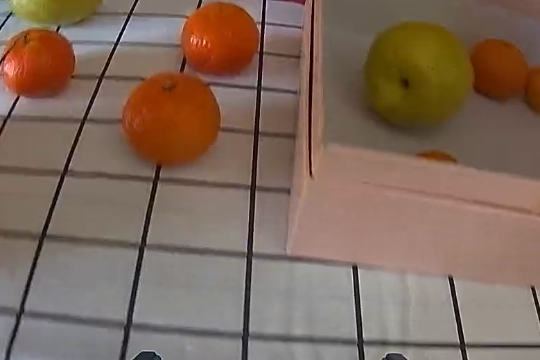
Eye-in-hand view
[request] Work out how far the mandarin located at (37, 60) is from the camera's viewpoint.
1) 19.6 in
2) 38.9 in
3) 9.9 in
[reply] 3) 9.9 in
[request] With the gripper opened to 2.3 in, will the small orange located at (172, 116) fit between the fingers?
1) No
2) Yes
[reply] 2) Yes
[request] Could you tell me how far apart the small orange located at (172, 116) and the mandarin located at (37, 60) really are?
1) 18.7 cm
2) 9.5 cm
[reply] 2) 9.5 cm
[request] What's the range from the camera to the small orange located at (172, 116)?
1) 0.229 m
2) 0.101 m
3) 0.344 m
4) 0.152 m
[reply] 1) 0.229 m
